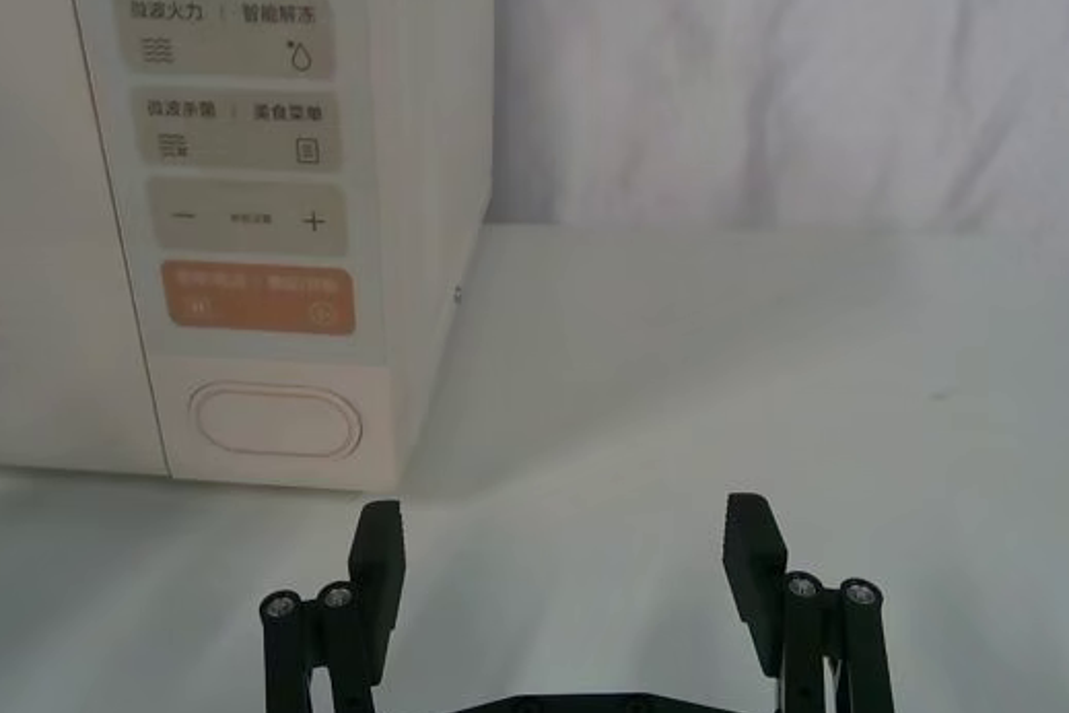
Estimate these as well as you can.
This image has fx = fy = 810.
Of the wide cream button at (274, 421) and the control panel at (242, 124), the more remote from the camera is the wide cream button.
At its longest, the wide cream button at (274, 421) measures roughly 0.057 metres.
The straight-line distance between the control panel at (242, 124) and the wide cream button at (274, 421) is 0.101 metres.
